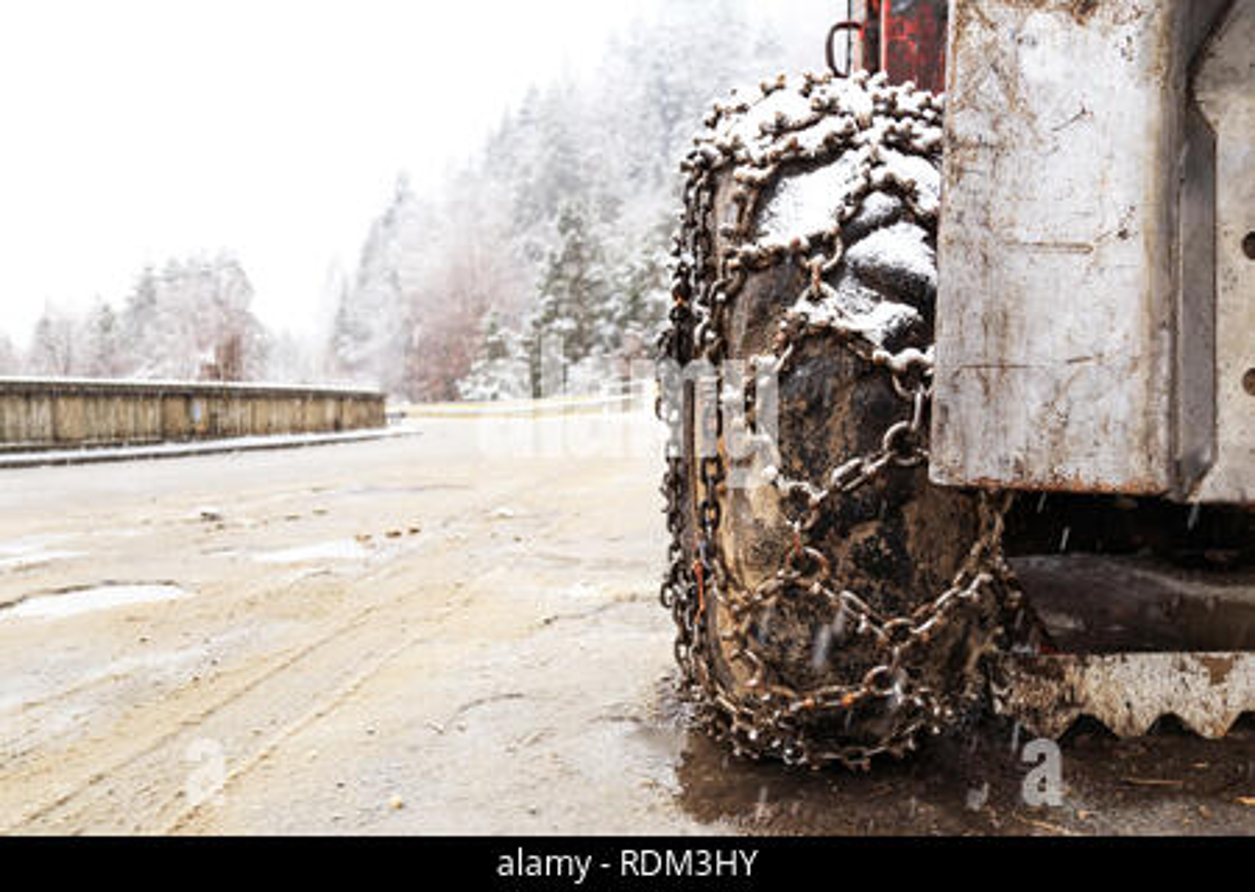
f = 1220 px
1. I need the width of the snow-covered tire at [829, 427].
approx. 1.8 feet
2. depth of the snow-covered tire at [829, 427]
approx. 7.2 feet
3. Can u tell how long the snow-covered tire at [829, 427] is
approx. 4.0 feet
